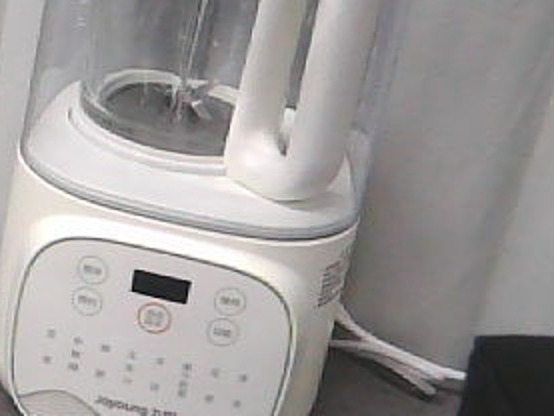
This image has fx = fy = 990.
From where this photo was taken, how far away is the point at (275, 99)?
21.1 inches

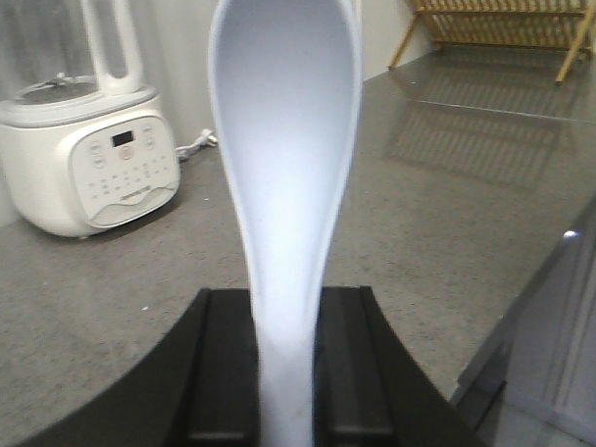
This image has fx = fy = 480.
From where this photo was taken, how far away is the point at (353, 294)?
4.3 inches

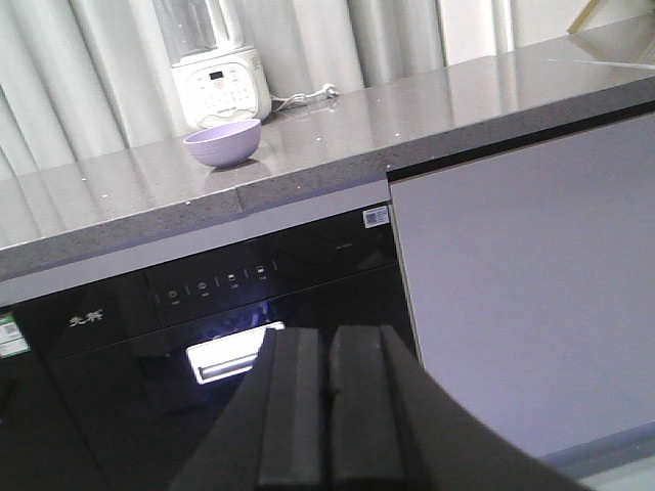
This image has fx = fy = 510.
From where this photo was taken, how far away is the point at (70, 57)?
48.3 inches

